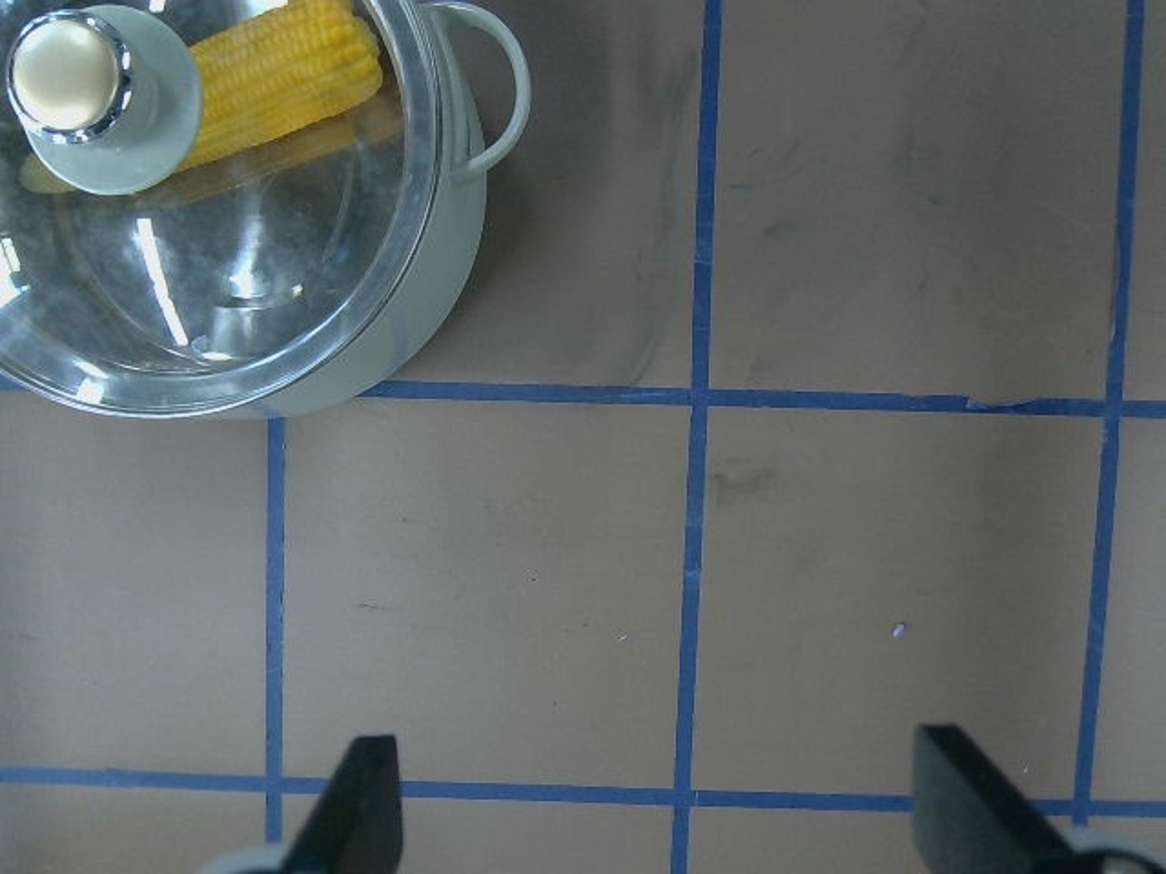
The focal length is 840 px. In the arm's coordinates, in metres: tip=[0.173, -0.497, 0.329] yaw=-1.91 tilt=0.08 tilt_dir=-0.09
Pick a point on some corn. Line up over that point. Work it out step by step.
Corn: at (297, 64)
Going straight down, the gripper lands at: (621, 526)
Offset right in the image ≈ -0.143 m
Offset up in the image ≈ 0.225 m
Image right, in the arm's axes = (cos(yaw), sin(yaw)) = (cos(-1.91), sin(-1.91)) = (-0.333, -0.943)
Image up, in the arm's axes = (-sin(yaw), cos(yaw)) = (0.943, -0.333)
Move = offset right × image right + offset up × image up = -0.143 × (-0.333, -0.943) + 0.225 × (0.943, -0.333) = (0.260, 0.060) m
Target = tip + move = (0.173, -0.497) + (0.260, 0.060) = (0.433, -0.437) m
Length of the move = √(0.260² + 0.060²) = 0.267 m
Lined up before moving (within 0.02 m)? 0.267 ≥ 0.02, so no
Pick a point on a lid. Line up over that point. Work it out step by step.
Lid: at (188, 295)
Going straight down, the gripper lands at: (621, 526)
Offset right in the image ≈ -0.215 m
Offset up in the image ≈ 0.128 m
Image right, in the arm's axes = (cos(yaw), sin(yaw)) = (cos(-1.91), sin(-1.91)) = (-0.333, -0.943)
Image up, in the arm's axes = (-sin(yaw), cos(yaw)) = (0.943, -0.333)
Move = offset right × image right + offset up × image up = -0.215 × (-0.333, -0.943) + 0.128 × (0.943, -0.333) = (0.192, 0.160) m
Target = tip + move = (0.173, -0.497) + (0.192, 0.160) = (0.365, -0.337) m
Length of the move = √(0.192² + 0.160²) = 0.250 m
Lined up before moving (within 0.02 m)? 0.250 ≥ 0.02, so no
